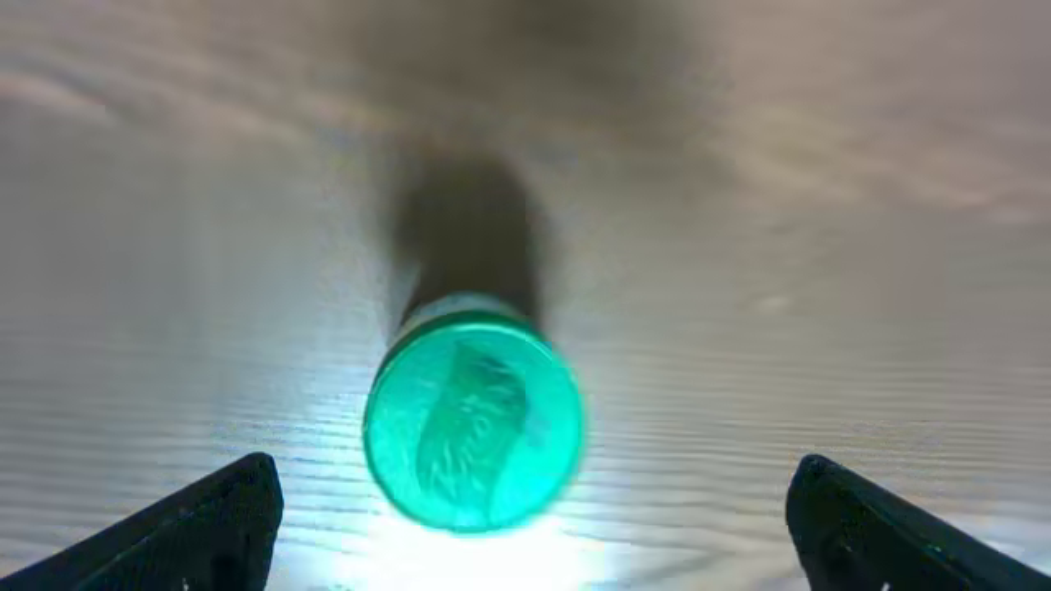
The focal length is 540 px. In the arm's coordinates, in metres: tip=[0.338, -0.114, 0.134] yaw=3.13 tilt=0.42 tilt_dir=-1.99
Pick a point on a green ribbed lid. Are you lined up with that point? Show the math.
Green ribbed lid: pixel (477, 412)
Where the gripper would land: (489, 399)
Gap right in the image: about -0.003 m
Gap up in the image: about -0.003 m
Image right, in the arm's axes = (cos(yaw), sin(yaw)) = (cos(3.13), sin(3.13)) = (-1.000, 0.012)
Image up, in the arm's axes = (-sin(yaw), cos(yaw)) = (-0.012, -1.000)
Move = gap right * image right + gap up * image up = -0.003 * (-1.000, 0.012) + (-0.003) * (-0.012, -1.000) = (0.003, 0.003) m
New position = tip + move = (0.338, -0.114) + (0.003, 0.003) = (0.341, -0.111) m
Length of the move = sqrt(0.003^2 + 0.003^2) = 0.004 m
Lined up (within 0.02 m)? 0.004 < 0.02, so yes
